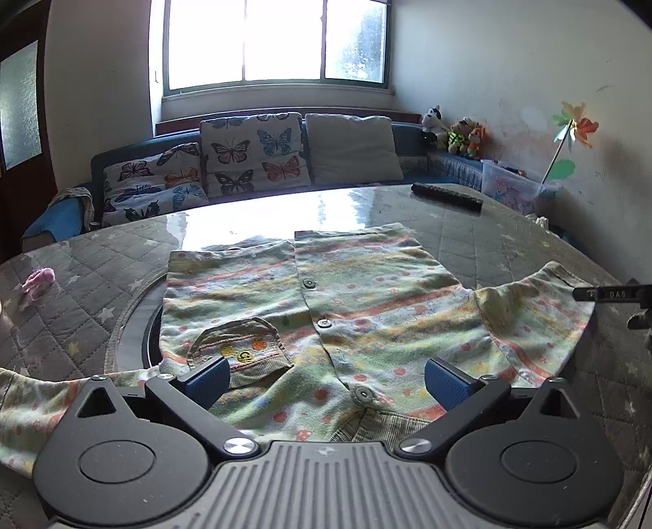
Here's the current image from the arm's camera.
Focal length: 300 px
Estimate the distance from the camera to the spot at pixel (x=523, y=424). Answer: 0.059 m.
How far back from the lens is the corduroy chest pocket near (x=241, y=346)? Answer: 0.255 m.
Depth reading at the small patterned button shirt near (x=318, y=301)? Answer: 0.306 m.
What distance separates the spot at pixel (x=331, y=359) from the camera? Answer: 0.232 m.
Tell me the distance between the camera and the spot at pixel (x=272, y=96). Answer: 2.150 m.
